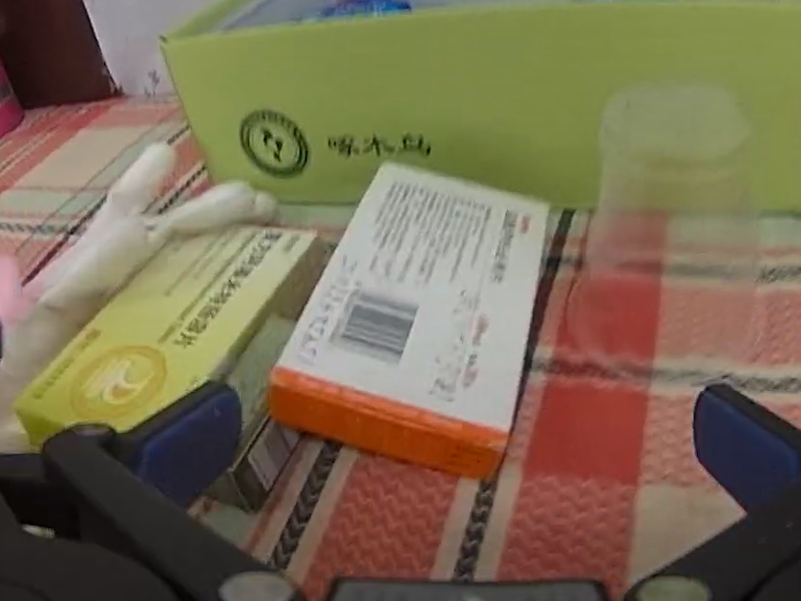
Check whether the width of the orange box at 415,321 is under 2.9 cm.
no
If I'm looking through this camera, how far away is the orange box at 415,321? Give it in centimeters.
21.1 cm
